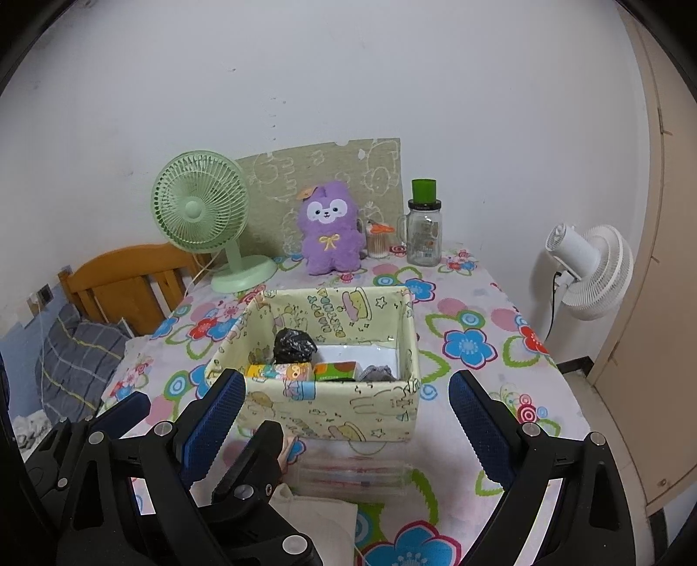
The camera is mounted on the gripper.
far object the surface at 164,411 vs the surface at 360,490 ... surface at 164,411
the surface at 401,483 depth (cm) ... 18.7
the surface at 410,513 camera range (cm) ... 17.5
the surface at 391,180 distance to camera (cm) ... 60.7
